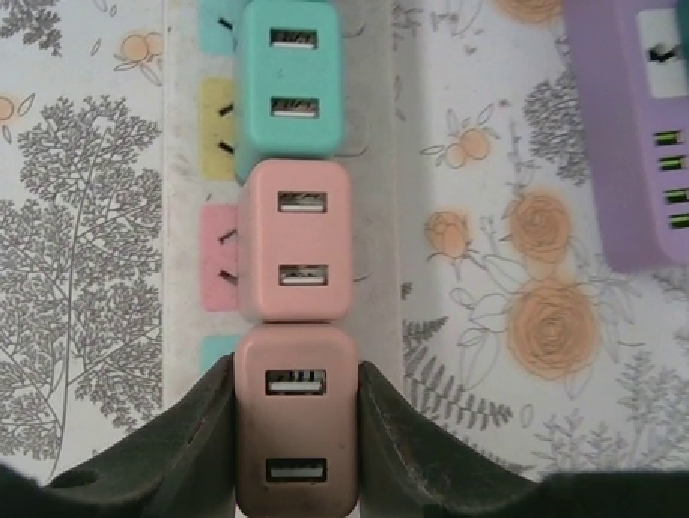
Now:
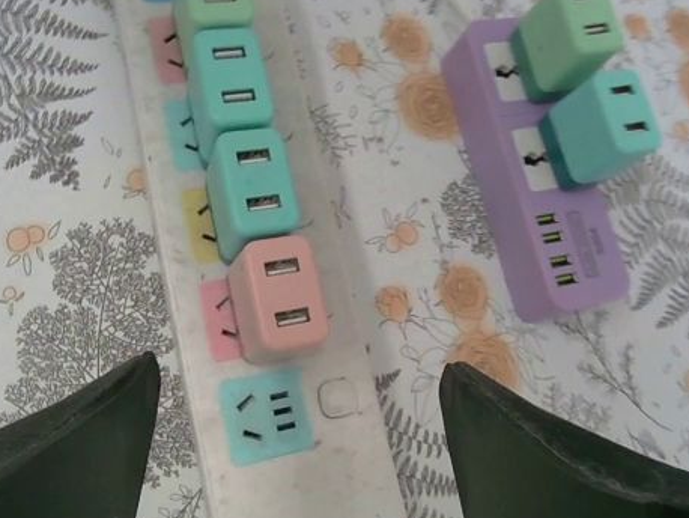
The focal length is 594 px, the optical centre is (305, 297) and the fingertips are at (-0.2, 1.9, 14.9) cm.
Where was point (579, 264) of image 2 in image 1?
out of view
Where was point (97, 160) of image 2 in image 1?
[84, 18]
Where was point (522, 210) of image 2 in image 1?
[637, 123]
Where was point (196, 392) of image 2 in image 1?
[173, 344]
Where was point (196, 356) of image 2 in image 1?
[180, 298]
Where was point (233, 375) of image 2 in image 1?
[224, 331]
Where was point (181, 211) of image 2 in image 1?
[196, 106]
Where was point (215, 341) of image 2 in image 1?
[209, 283]
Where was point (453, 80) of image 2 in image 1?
out of view
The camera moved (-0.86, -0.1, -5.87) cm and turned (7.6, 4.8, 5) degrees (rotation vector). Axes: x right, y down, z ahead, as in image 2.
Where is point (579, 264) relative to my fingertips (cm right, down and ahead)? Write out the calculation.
Match in image 1: out of view, so can't triangulate
Estimated depth ≈ 29.0 cm
Right of the camera = (x − centre x) × depth / focal length = (579 − 305) × 29.0 / 594 = 13.4 cm
Down from the camera = (y − centre y) × depth / focal length = (264 − 297) × 29.0 / 594 = -1.6 cm
From the fingertips = (right, down, depth) − fingertips = (13.4, -1.6, 29.0) − (-0.2, 1.9, 14.9) = (13.6, -3.5, 14.1) cm
Is that point where the fingertips would close? no
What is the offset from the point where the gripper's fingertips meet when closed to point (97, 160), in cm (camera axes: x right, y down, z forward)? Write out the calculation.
Match in image 1: (84, 18)
Lens distortion: small
With the camera's turn undone = (84, 18) rotated by (-7.6, -4.8, -5) degrees = (18, 123)
Shift in x = 18 − 97 = -79 px
Pixels from centre = 18 − 305 = -287 px
Depth = (focal length × move right − pixels from centre × move ahead) / shift = (594 × (-0.86) − (-287) × (-5.87)) / (-79) = (-510.84 − 1684.69) / (-79) = -2195.53 / (-79) = 27.8 cm
Right of the camera = (x − centre x) × depth / focal length = (97 − 305) × 27.8 / 594 = -9.7 cm
Down from the camera = (y − centre y) × depth / focal length = (160 − 297) × 27.8 / 594 = -6.4 cm
From the fingertips = (right, down, depth) − fingertips = (-9.7, -6.4, 27.8) − (-0.2, 1.9, 14.9) = (-9.5, -8.3, 12.9) cm
Is that point where the fingertips would close? no
